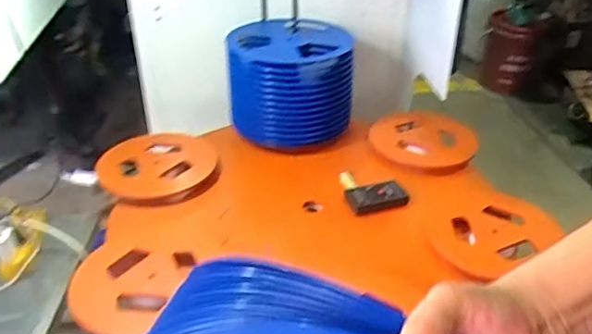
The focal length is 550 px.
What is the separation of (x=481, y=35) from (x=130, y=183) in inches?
81.81

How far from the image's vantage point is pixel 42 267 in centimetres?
117.0

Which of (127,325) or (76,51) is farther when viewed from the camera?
(76,51)

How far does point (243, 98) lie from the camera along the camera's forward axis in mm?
1278

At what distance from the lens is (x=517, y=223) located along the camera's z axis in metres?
1.119

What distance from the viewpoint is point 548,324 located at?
322mm

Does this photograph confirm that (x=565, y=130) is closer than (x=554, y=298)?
No

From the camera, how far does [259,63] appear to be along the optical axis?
1.310m

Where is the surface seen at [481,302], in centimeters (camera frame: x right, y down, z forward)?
(10.4, 7.6, 30.9)

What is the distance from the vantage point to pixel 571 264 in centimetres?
33.8

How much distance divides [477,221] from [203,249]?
0.569 m

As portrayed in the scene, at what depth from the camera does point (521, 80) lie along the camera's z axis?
2721 millimetres

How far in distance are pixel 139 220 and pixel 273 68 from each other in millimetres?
455

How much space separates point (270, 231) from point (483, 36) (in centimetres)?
198.3

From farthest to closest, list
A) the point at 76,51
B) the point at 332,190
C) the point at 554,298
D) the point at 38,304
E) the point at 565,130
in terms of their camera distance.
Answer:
the point at 565,130, the point at 76,51, the point at 332,190, the point at 38,304, the point at 554,298

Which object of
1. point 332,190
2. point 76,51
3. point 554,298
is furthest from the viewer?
point 76,51

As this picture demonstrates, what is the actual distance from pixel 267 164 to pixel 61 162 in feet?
4.201

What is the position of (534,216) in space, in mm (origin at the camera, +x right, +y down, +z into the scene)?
(490, 103, 1129)

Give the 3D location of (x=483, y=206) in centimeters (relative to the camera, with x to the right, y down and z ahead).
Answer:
(40.3, 8.5, 118.2)

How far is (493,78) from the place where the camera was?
8.936ft

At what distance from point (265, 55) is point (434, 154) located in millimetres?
484

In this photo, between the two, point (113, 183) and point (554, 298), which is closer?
point (554, 298)

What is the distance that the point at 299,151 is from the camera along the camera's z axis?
138.1cm
